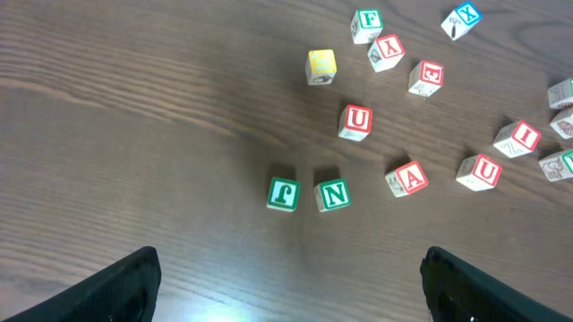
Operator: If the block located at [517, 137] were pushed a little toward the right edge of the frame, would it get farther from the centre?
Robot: yes
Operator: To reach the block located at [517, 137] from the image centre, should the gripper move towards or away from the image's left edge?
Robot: away from
